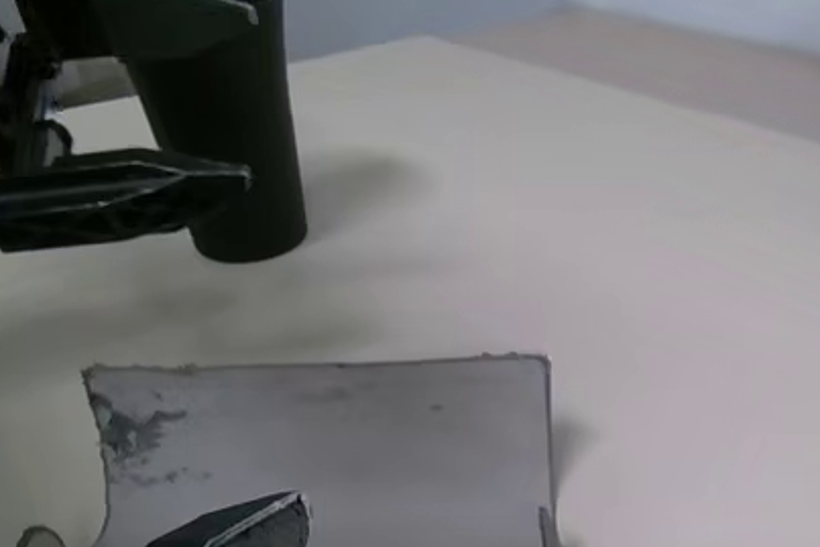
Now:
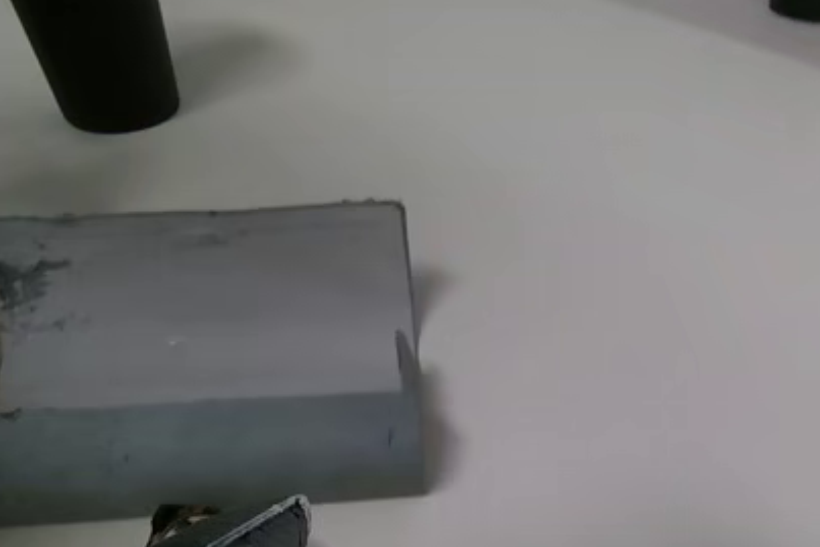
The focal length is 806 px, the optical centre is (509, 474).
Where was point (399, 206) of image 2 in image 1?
[544, 360]
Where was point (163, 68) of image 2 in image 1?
[295, 199]
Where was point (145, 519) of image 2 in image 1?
out of view
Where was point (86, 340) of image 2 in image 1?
[197, 494]
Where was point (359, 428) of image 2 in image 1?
out of view
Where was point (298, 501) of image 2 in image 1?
on the gripper
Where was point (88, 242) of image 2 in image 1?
[208, 394]
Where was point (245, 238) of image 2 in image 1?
[373, 393]
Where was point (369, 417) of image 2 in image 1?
out of view
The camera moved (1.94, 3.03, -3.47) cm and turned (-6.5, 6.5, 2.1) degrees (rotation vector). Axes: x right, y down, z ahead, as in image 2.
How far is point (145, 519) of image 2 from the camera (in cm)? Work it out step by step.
Match in image 1: out of view, so can't triangulate
Estimated depth: about 24.1 cm
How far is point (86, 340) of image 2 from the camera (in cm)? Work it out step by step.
Match in image 1: (197, 494)
Lens distortion: small
Corrected for the turn = (197, 494) rotated by (6.5, -6.5, -2.1) degrees = (85, 415)
Shift in y = 415 - 340 = 75 px
Pixels from centre = 415 - 474 = -59 px
Depth = (focal length * move down - pixels from centre * move ahead) / shift = (806 * 3.03 - (-59) * (-3.47)) / 75 = (2442.18 - 204.73) / 75 = 2237.45 / 75 = 29.8 cm
